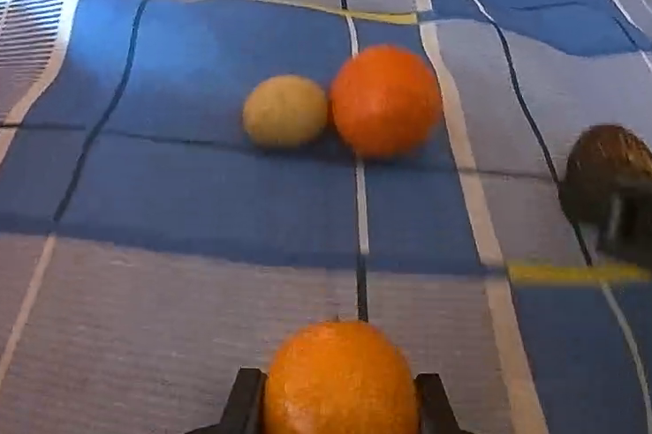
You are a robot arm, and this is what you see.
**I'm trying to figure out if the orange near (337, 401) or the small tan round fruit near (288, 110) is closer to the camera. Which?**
orange

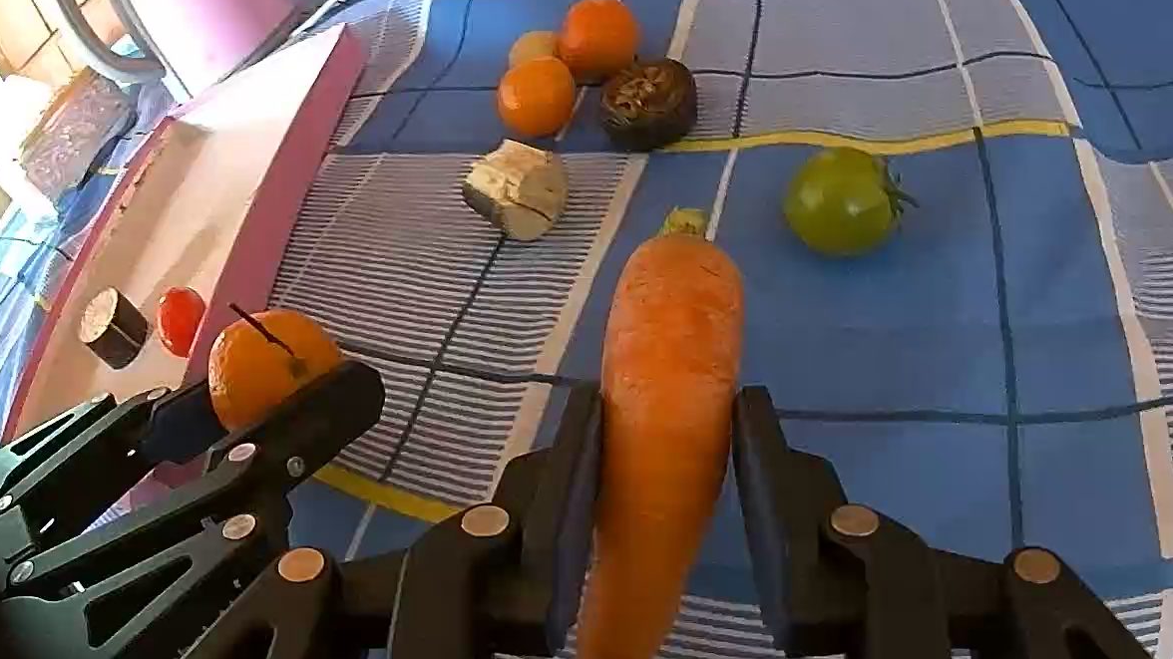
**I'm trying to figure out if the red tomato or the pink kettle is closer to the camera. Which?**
red tomato

